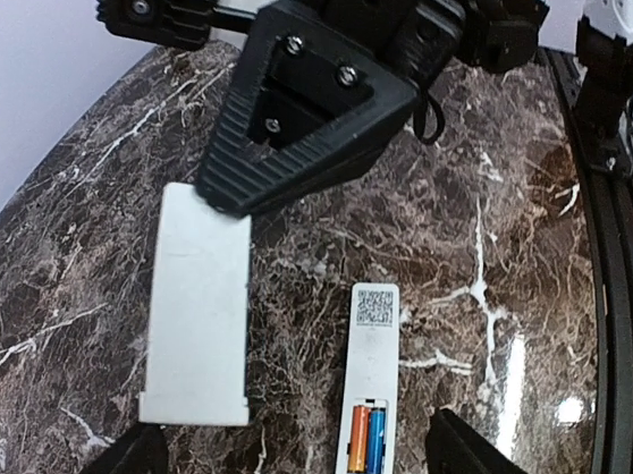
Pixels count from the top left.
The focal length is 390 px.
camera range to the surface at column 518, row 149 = 38.9 cm
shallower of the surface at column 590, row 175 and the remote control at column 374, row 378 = The remote control at column 374, row 378
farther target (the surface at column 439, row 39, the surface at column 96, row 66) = The surface at column 96, row 66
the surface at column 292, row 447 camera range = 24.0 cm
